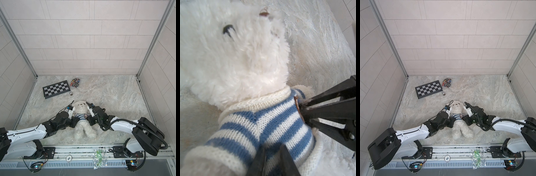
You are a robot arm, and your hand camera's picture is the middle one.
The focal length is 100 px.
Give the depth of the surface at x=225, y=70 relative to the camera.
Roughly 0.085 m.
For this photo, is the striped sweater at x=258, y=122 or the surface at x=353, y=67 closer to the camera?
The striped sweater at x=258, y=122 is the nearer one.
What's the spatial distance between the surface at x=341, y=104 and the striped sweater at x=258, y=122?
My estimate is 0.095 m.
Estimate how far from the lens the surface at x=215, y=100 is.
The camera is 0.095 m from the surface at x=215, y=100.
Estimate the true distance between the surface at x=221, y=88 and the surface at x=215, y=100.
Somewhere around 0.015 m.
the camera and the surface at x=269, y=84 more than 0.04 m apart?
yes
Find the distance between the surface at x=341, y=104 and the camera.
The surface at x=341, y=104 sits about 0.106 m away.
